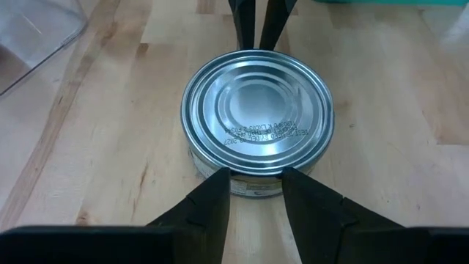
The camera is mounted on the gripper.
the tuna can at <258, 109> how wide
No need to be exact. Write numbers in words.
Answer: Seven centimetres.
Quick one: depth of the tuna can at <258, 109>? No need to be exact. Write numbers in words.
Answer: Twelve centimetres.
